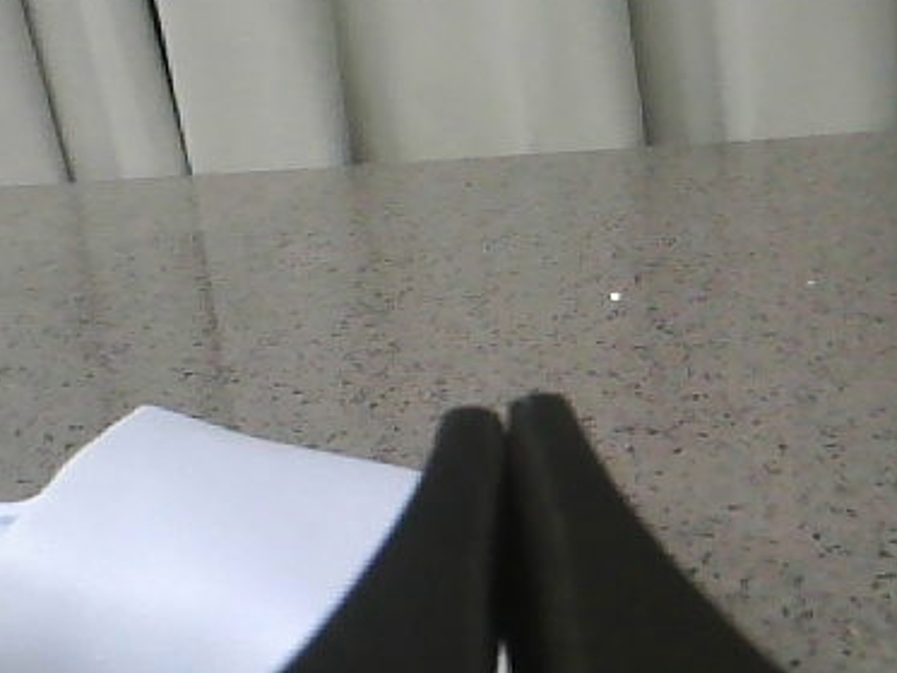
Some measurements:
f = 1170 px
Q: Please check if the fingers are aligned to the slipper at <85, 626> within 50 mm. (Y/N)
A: N
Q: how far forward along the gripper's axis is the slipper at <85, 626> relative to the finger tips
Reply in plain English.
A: The remaining forward travel before the fingers are even with the slipper at <85, 626> is 7.3 cm.
